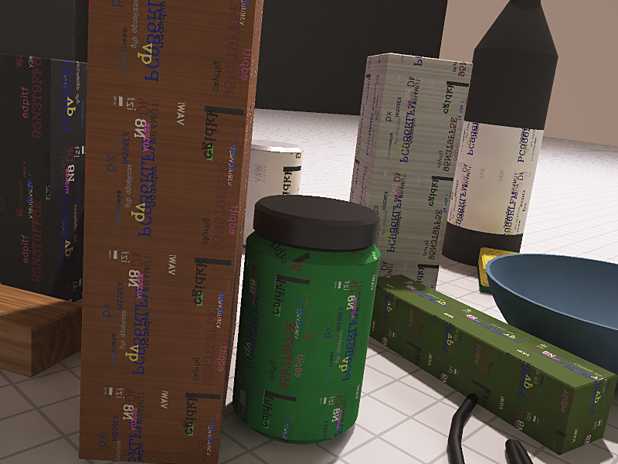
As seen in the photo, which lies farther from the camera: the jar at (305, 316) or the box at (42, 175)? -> The box, by depth.
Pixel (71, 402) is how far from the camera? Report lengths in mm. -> Somewhere near 312 mm.
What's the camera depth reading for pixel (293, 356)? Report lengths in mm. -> Approximately 281 mm.
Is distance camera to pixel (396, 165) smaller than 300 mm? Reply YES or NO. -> NO
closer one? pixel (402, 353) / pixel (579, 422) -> Pixel (579, 422) is in front.
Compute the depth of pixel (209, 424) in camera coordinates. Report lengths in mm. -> Estimated at 268 mm.
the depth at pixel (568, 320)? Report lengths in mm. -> 361 mm or so.
